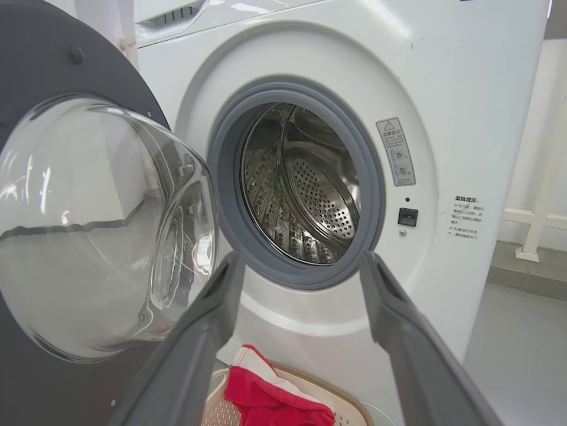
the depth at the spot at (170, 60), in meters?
The camera is 0.472 m from the spot at (170, 60).

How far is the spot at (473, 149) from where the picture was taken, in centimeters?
Roughly 28.0 cm from the viewpoint.

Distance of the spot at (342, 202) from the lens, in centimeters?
Its depth is about 76.0 cm.

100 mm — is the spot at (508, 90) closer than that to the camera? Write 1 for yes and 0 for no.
0

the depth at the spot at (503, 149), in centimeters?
About 26.6 cm from the camera.

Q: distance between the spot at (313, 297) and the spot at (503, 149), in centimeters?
The distance is about 33.8 cm.

